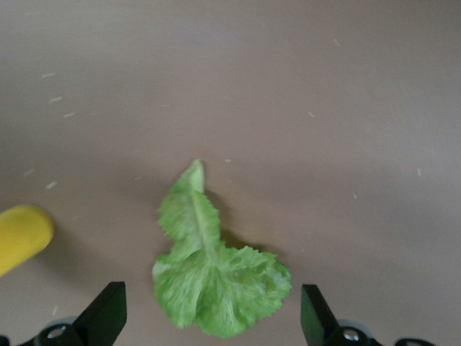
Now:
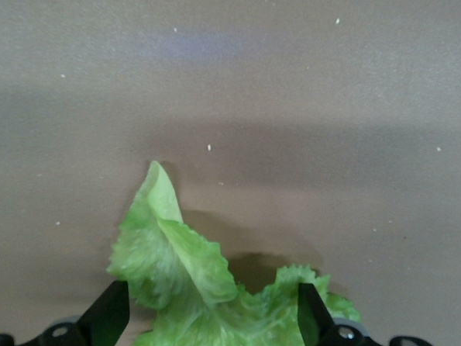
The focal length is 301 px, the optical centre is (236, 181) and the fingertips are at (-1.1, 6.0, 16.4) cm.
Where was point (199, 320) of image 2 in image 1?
[197, 252]
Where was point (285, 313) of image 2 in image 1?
[246, 262]
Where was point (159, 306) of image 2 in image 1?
[178, 238]
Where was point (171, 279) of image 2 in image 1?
[188, 225]
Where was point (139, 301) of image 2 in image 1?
[168, 233]
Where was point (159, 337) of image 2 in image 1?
[173, 256]
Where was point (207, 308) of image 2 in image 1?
[203, 246]
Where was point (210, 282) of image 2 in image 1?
[208, 230]
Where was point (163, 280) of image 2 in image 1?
[184, 224]
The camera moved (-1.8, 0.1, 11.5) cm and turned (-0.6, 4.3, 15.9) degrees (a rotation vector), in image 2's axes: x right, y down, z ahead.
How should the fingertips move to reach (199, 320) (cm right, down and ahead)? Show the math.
Same point in image 1: (197, 252)
Lens distortion: small
Corrected for the turn = (197, 252) rotated by (0.6, -4.3, -15.9) degrees = (195, 261)
Shift in y = 261 − 320 = -59 px
Pixels from centre = 261 − 181 = 80 px
Depth = (focal length × move down − pixels from centre × move ahead) / shift = (301 × 0.1 − 80 × 11.5) / (-59) = (30.1 − 920) / (-59) = -889.9 / (-59) = 15.1 cm
Right of the camera = (x − centre x) × depth / focal length = (199 − 236) × 15.1 / 301 = -1.9 cm
Down from the camera = (y − centre y) × depth / focal length = (320 − 181) × 15.1 / 301 = 7.0 cm
Offset = (right, down, depth) − fingertips = (-1.9, 7.0, 15.1) − (-1.1, 6.0, 16.4) = (-0.8, 1.0, -1.3) cm
Would the fingertips close on that exact spot? yes
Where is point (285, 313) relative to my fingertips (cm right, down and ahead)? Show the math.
Same point in image 1: (246, 262)
Lens distortion: small
Corrected for the turn = (246, 262) rotated by (0.6, -4.3, -15.9) degrees = (245, 256)
Shift in y = 256 − 313 = -57 px
Pixels from centre = 256 − 181 = 75 px
Depth = (focal length × move down − pixels from centre × move ahead) / shift = (301 × 0.1 − 75 × 11.5) / (-57) = (30.1 − 862.5) / (-57) = -832.4 / (-57) = 14.6 cm
Right of the camera = (x − centre x) × depth / focal length = (285 − 236) × 14.6 / 301 = 2.4 cm
Down from the camera = (y − centre y) × depth / focal length = (313 − 181) × 14.6 / 301 = 6.4 cm
Offset = (right, down, depth) − fingertips = (2.4, 6.4, 14.6) − (-1.1, 6.0, 16.4) = (3.5, 0.4, -1.8) cm
Would the fingertips close on that exact spot? maybe
